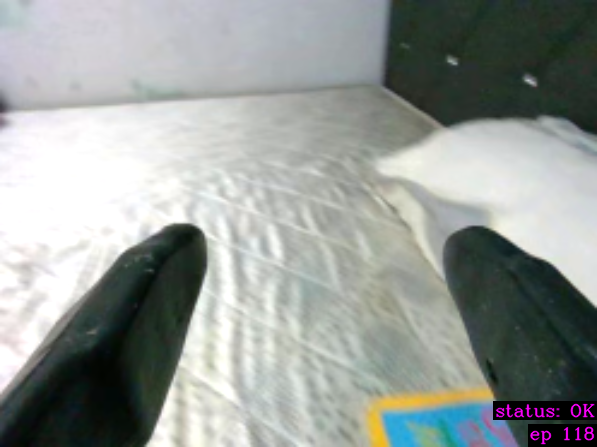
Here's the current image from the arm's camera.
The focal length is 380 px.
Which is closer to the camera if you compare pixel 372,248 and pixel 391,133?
pixel 372,248

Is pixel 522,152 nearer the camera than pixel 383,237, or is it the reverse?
pixel 522,152

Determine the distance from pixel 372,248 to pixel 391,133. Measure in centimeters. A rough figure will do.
46 centimeters

